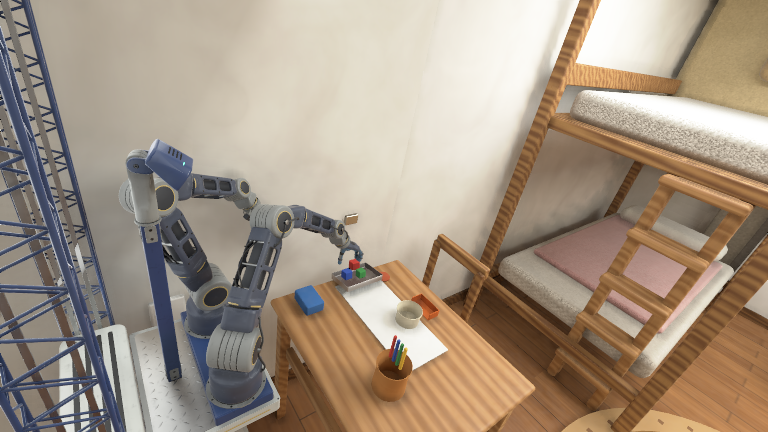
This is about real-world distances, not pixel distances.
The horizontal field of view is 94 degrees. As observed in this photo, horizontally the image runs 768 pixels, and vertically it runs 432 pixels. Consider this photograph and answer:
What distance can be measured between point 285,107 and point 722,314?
6.725 ft

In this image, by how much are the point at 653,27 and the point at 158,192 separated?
3.33m

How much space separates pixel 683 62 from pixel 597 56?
67.33 inches

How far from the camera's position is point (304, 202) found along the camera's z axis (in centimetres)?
150.3

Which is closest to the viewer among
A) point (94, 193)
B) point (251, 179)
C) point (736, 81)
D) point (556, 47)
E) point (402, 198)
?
point (94, 193)

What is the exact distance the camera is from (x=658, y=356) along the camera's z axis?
2.01 meters

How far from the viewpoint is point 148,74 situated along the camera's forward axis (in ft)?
3.20

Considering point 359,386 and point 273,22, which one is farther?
point 359,386

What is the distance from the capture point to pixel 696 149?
5.474ft

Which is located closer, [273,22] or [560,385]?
[273,22]

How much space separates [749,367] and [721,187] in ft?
7.62

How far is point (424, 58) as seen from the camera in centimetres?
150.4

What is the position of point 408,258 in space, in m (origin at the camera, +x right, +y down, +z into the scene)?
(0.150, 0.261, 2.204)

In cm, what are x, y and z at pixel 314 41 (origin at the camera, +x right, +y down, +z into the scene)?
(-23.2, -58.2, 119.8)

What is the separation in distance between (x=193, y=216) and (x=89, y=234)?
31.7 cm

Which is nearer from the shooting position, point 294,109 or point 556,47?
point 294,109

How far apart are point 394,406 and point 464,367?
0.33 meters

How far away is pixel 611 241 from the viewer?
3.04m

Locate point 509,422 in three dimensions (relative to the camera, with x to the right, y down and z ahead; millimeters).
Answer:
(723, 1189, 2067)

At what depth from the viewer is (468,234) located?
2.50m

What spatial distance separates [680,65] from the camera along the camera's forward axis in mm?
3307

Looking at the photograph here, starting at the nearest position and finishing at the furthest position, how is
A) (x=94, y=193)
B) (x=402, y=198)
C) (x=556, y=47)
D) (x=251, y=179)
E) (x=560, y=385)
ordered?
(x=94, y=193) → (x=251, y=179) → (x=402, y=198) → (x=556, y=47) → (x=560, y=385)

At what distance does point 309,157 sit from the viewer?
1.41m
